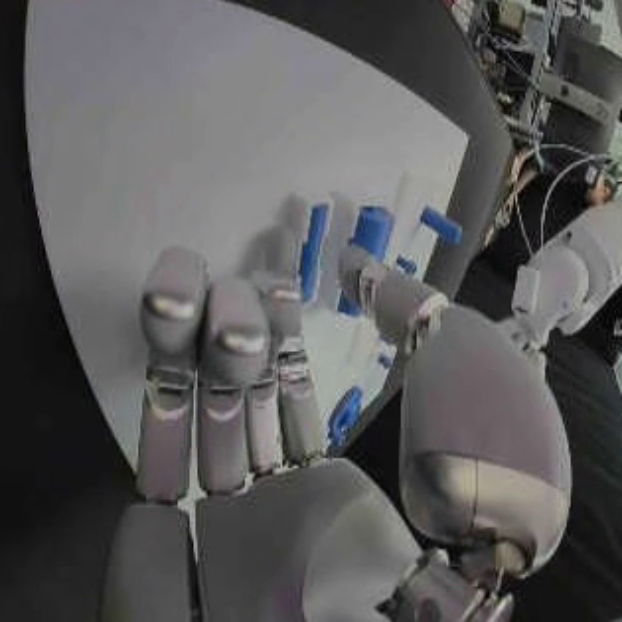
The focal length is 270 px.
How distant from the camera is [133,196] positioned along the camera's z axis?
81mm

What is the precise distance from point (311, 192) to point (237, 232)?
0.150 ft

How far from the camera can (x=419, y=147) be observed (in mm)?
195

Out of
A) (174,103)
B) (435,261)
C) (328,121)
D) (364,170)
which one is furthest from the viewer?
(435,261)

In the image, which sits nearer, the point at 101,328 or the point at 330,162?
the point at 101,328

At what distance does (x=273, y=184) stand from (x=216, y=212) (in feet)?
0.100

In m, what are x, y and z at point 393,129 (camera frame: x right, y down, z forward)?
(0.057, -0.102, 0.163)

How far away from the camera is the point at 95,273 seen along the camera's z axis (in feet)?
0.267

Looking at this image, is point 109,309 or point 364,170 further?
point 364,170

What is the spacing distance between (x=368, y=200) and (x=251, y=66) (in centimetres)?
11.3

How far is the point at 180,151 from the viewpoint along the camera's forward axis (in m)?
0.086

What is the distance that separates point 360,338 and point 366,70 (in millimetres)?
209

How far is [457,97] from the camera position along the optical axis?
212mm

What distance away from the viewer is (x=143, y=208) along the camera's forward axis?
86 mm

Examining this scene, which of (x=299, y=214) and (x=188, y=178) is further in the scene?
(x=299, y=214)

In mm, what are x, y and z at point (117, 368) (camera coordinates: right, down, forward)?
(-89, 21, 103)

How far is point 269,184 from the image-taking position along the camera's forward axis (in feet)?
0.397

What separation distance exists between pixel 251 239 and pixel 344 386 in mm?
227

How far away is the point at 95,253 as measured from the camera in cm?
7.9

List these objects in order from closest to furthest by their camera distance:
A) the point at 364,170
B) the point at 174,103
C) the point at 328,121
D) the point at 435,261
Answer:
1. the point at 174,103
2. the point at 328,121
3. the point at 364,170
4. the point at 435,261

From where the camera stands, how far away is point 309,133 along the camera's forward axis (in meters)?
0.121

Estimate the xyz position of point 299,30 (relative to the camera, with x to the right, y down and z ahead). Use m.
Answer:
(-0.007, -0.099, 0.093)
